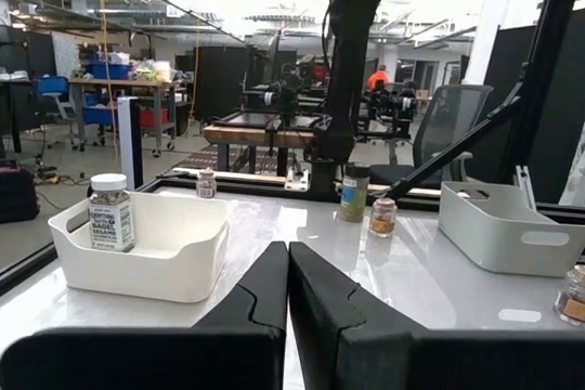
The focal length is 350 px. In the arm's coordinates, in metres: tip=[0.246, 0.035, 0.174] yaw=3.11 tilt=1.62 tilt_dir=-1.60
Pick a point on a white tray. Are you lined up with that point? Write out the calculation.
White tray: pixel (167, 271)
Spot straight below the gripper: below the picture
Offset right in the picture ≈ -0.104 m
Offset up in the picture ≈ 0.228 m
Picture right, in the arm's axes = (cos(yaw), sin(yaw)) = (cos(3.11), sin(3.11)) = (-1.000, 0.032)
Picture up, in the arm's axes = (-sin(yaw), cos(yaw)) = (-0.032, -1.000)
Move = offset right * picture right + offset up * picture up = -0.104 * (-1.000, 0.032) + 0.228 * (-0.032, -1.000) = (0.097, -0.231) m
Target = tip + move = (0.246, 0.035) + (0.097, -0.231) = (0.343, -0.196) m
Distance to move = sqrt(0.097^2 + (-0.231)^2) = 0.251 m
Lined up (within 0.02 m)? 0.251 >= 0.02, so no
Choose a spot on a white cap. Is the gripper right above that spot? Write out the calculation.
White cap: pixel (109, 182)
Spot straight below the gripper: below the picture
Offset right in the picture ≈ -0.178 m
Offset up in the picture ≈ 0.279 m
Picture right, in the arm's axes = (cos(yaw), sin(yaw)) = (cos(3.11), sin(3.11)) = (-1.000, 0.032)
Picture up, in the arm's axes = (-sin(yaw), cos(yaw)) = (-0.032, -1.000)
Move = offset right * picture right + offset up * picture up = -0.178 * (-1.000, 0.032) + 0.279 * (-0.032, -1.000) = (0.169, -0.285) m
Target = tip + move = (0.246, 0.035) + (0.169, -0.285) = (0.415, -0.250) m
Distance to move = sqrt(0.169^2 + (-0.285)^2) = 0.331 m
Lined up (within 0.02 m)? 0.331 >= 0.02, so no
